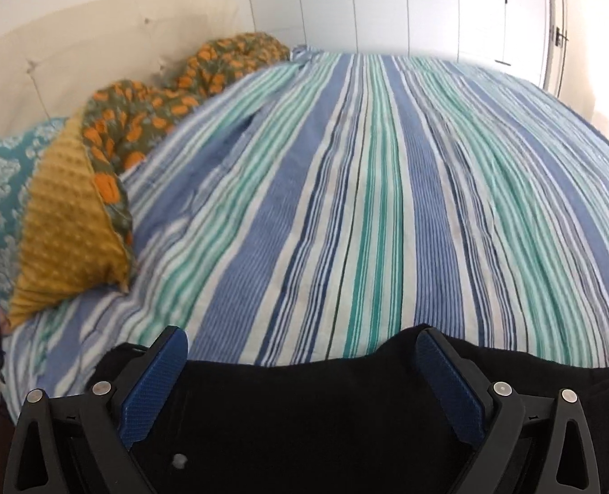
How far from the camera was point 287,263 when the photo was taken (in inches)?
11.40

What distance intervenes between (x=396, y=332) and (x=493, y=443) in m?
0.185

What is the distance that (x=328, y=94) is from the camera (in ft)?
1.959

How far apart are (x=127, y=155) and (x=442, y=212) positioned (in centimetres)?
50.7

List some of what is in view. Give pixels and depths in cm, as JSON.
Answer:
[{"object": "yellow cushion", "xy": [66, 231], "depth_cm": 25.5}, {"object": "striped bedspread", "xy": [394, 205], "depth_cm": 32.2}, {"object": "floral quilt", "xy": [147, 119], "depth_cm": 44.4}]

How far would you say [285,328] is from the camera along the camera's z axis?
23.8 centimetres

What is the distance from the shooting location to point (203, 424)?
16.2cm

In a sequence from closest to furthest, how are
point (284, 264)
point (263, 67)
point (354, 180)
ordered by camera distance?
point (284, 264) → point (354, 180) → point (263, 67)

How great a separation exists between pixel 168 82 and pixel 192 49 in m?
0.225

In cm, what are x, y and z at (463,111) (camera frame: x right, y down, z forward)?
(37.0, -31.7, 50.8)

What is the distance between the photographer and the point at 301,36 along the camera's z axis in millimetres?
1644

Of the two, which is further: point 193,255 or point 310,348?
point 193,255

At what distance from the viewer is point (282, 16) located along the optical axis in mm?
1535

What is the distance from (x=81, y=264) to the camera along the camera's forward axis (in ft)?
0.894

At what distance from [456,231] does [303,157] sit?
0.249m

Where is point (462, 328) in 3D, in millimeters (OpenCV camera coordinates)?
(141, 72, 211)

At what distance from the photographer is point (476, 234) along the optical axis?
279 millimetres

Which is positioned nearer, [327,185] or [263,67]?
[327,185]
